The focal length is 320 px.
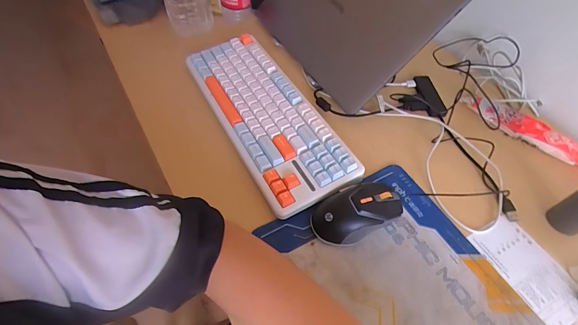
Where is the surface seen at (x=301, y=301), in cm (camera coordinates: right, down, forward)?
(1.1, 12.0, 27.3)

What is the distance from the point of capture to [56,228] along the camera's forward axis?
0.221 metres

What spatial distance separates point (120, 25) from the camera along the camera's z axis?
2.275 feet

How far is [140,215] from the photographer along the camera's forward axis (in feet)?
0.902

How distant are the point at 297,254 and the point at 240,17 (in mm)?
544

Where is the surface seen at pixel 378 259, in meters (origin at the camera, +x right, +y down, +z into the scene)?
(0.108, 0.117, 0.382)

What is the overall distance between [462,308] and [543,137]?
32.3cm

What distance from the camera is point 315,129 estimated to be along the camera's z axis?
46.3 cm

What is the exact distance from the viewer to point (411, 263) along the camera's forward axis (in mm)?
381

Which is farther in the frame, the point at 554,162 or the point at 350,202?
the point at 554,162

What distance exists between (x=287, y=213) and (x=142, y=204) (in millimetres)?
179

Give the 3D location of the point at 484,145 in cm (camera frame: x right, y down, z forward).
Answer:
(29.7, -2.6, 48.0)

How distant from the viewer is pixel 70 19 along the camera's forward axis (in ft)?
3.826

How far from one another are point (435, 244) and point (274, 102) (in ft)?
0.992

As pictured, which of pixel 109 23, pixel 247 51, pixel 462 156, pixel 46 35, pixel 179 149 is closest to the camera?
pixel 462 156

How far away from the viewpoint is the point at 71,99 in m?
1.401

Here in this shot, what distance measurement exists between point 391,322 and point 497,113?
388 millimetres

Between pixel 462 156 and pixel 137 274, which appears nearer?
pixel 137 274

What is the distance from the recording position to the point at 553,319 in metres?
0.352

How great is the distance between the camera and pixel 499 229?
16.36 inches

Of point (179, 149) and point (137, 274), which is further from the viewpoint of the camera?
point (179, 149)

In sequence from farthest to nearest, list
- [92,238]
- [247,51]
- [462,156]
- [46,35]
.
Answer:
[46,35]
[247,51]
[462,156]
[92,238]

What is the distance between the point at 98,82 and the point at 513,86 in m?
1.443
